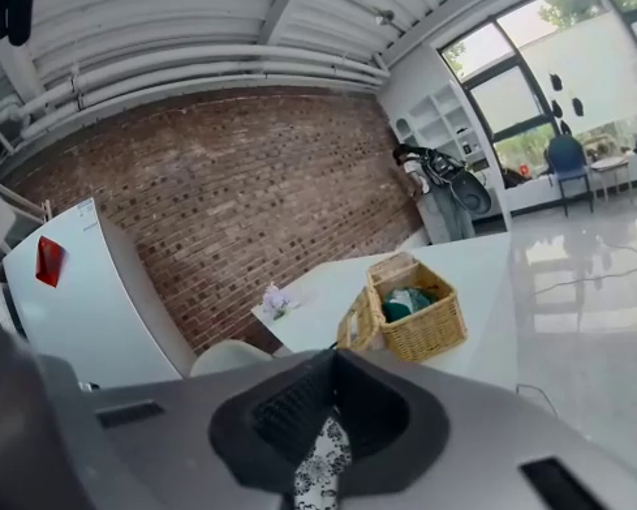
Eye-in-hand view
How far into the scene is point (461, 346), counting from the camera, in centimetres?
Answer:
Close to 26 centimetres.
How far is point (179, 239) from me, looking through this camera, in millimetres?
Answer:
1196 millimetres or so.
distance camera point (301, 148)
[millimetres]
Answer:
Its depth is about 1760 millimetres.
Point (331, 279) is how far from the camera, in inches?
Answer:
Roughly 39 inches.
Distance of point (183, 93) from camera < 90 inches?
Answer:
yep
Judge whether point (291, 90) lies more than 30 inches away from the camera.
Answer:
yep
